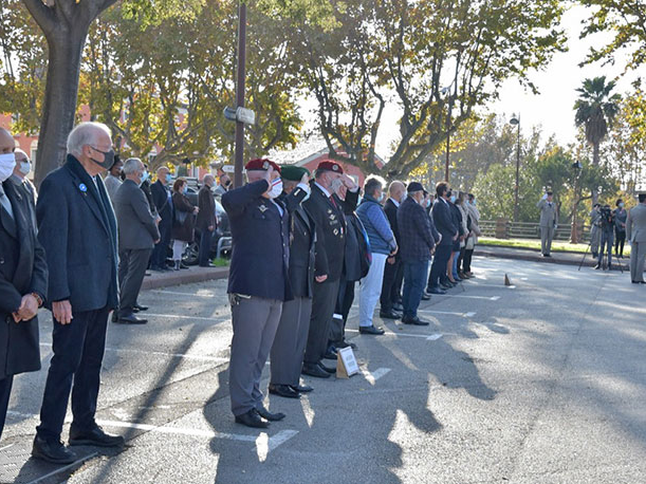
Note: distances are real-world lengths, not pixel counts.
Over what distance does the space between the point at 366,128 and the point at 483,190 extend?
2542cm

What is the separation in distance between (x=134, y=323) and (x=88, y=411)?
5.00 metres

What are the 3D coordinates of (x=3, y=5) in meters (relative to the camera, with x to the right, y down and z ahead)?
(-11.58, -8.58, 30.63)

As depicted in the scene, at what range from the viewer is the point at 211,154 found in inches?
1677

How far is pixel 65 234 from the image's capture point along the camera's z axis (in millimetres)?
4641

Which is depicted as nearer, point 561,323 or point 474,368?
point 474,368

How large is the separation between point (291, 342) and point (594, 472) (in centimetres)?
257

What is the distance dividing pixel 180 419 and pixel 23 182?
7.77 ft

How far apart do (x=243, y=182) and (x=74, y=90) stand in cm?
554

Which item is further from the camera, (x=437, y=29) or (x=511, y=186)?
(x=511, y=186)

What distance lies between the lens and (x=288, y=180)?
644 cm

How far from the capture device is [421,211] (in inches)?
420

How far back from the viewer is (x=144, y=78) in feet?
117

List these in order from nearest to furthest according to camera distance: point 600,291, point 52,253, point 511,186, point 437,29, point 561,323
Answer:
point 52,253 → point 561,323 → point 600,291 → point 437,29 → point 511,186

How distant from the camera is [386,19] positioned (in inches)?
1189

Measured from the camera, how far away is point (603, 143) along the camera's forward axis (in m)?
60.0

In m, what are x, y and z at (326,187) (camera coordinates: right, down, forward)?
(0.03, -0.48, 7.30)

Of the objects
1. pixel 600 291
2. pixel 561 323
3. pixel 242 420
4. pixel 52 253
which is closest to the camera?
pixel 52 253

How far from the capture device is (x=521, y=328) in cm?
1066

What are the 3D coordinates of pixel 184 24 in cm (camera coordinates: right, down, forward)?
(-517, -812, 3124)

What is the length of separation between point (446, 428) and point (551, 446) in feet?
2.48

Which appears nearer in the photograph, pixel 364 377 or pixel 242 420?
pixel 242 420

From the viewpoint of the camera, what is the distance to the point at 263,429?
220 inches
